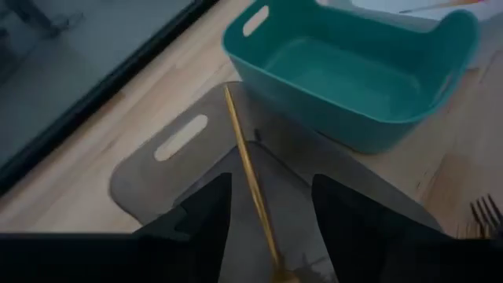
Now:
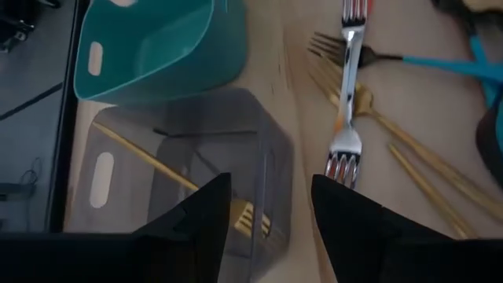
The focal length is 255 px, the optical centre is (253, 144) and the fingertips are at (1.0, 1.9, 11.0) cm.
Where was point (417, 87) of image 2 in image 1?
out of view
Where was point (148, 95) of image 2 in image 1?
[277, 98]
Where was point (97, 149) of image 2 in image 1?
[204, 109]
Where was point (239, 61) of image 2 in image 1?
[381, 147]
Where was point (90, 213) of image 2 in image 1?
[148, 161]
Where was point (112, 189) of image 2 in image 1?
[181, 151]
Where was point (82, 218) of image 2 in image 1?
[137, 162]
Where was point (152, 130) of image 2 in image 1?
[254, 128]
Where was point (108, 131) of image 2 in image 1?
[230, 103]
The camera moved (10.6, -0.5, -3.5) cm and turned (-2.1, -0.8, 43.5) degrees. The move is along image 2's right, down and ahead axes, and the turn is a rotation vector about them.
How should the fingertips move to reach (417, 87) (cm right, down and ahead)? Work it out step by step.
In image 1: out of view, so can't triangulate
Estimated depth ≈ 19.4 cm
Right of the camera = (x - centre x) × depth / focal length = (417 - 253) × 19.4 / 255 = 12.5 cm
Down from the camera = (y - centre y) × depth / focal length = (87 - 144) × 19.4 / 255 = -4.3 cm
From the fingertips = (right, down, depth) - fingertips = (12.5, -4.3, 19.4) - (1.0, 1.9, 11.0) = (11.5, -6.2, 8.4) cm
Is that point where the fingertips would close? no
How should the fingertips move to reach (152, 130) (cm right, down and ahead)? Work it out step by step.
In image 1: (254, 128)
Lens distortion: small
With the camera's turn undone = (254, 128) rotated by (2.1, 0.8, -43.5) degrees = (243, 122)
Disparity in x = 243 - 152 = 91 px
Pixels from centre = 243 - 253 = -10 px
Depth = (focal length × move right - pixels from centre × move ahead) / disparity = (255 × 10.6 - (-10) × (-3.5)) / 91 = (2703 - 35) / 91 = 2668 / 91 = 29.3 cm
Right of the camera = (x - centre x) × depth / focal length = (152 - 253) × 29.3 / 255 = -11.6 cm
Down from the camera = (y - centre y) × depth / focal length = (130 - 144) × 29.3 / 255 = -1.6 cm
From the fingertips = (right, down, depth) - fingertips = (-11.6, -1.6, 29.3) - (1.0, 1.9, 11.0) = (-12.6, -3.5, 18.3) cm
Is that point where the fingertips would close? no
